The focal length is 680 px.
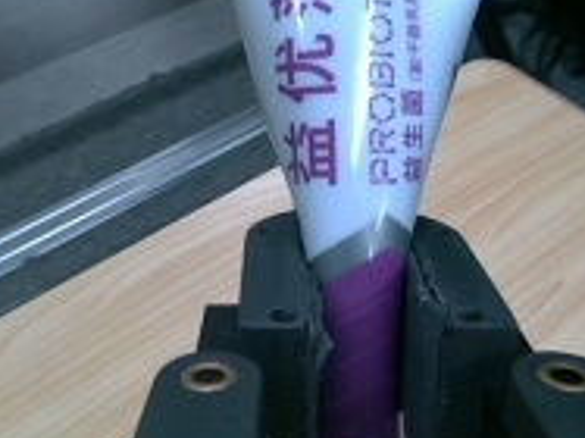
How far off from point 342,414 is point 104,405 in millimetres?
294

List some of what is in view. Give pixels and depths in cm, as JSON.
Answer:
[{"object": "tube", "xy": [351, 57], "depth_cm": 8.8}]

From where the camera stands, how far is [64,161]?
1.350 meters

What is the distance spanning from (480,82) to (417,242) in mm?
460

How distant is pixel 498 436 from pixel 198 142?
4.357 feet

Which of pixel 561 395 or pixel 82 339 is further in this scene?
pixel 82 339

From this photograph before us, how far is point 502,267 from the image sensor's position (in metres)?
0.411

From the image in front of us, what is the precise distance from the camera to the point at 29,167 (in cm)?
134.2

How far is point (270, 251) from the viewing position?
0.308 ft

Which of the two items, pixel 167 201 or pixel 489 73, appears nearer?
pixel 489 73

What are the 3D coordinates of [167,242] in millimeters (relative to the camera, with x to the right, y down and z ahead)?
(-79, 15, 427)

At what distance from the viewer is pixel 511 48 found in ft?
5.214

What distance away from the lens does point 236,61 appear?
1549mm

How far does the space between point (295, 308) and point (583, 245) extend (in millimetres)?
384

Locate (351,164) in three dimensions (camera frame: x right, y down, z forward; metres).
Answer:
(0.008, -0.007, 0.090)

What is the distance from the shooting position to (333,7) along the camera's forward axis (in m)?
0.087

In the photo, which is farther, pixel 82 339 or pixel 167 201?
pixel 167 201

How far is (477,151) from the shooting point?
0.476 m
